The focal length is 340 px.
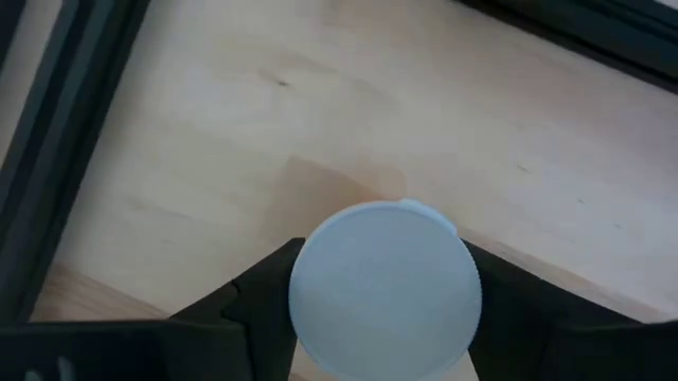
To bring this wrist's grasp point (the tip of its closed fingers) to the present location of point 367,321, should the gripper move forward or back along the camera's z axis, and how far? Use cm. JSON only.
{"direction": "back", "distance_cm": 2.8}

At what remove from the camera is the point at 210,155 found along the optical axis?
6.59 inches

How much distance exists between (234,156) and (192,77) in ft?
0.143

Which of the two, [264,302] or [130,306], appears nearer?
[264,302]

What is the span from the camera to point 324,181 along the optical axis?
0.545 ft

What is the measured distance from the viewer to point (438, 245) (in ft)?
0.268

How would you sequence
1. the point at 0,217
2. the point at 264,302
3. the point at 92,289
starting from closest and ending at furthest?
the point at 264,302 → the point at 0,217 → the point at 92,289

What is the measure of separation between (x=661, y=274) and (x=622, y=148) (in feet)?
0.207

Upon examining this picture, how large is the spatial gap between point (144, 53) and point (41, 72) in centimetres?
4.2

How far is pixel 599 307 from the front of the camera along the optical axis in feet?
0.203

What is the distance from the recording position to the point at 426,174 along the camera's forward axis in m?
0.164

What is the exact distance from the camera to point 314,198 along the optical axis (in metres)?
0.167

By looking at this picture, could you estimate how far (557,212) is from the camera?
163 millimetres

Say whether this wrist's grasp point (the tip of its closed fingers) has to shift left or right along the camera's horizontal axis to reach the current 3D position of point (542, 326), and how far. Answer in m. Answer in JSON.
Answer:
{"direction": "right", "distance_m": 0.025}

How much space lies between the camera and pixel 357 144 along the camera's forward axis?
6.49 inches

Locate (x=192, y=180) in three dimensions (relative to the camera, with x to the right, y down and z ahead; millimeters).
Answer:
(-74, -7, 168)

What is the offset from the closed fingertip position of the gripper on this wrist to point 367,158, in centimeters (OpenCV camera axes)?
(0.2, -3.6, 5.5)

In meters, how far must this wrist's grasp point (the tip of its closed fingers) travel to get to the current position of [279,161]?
0.078

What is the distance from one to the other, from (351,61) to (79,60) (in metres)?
0.120

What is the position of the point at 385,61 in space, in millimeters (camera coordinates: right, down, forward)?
(20, -63, 163)

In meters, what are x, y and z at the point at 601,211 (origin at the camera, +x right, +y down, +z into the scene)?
(0.124, 0.008, 0.162)

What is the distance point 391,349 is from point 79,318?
6.78 inches

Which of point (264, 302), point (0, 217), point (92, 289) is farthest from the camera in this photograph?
point (92, 289)

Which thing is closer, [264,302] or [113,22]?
[264,302]

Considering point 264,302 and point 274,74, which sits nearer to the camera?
point 264,302

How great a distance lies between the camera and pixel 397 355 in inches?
3.20
